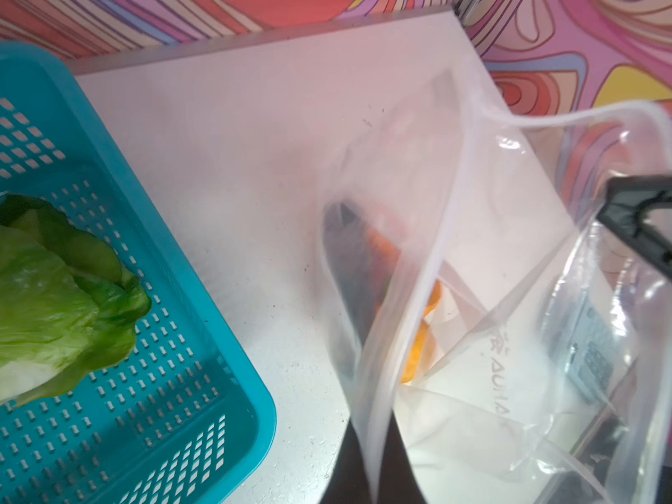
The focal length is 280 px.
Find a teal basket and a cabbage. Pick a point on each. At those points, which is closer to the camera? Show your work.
Teal basket: pixel (161, 431), depth: about 26.9 cm
Cabbage: pixel (55, 301), depth: about 20.0 cm
Comparison: 20.0 < 26.9
Answer: cabbage
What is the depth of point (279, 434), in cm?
30.0
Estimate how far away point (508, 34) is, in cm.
56.1
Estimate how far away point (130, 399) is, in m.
0.27
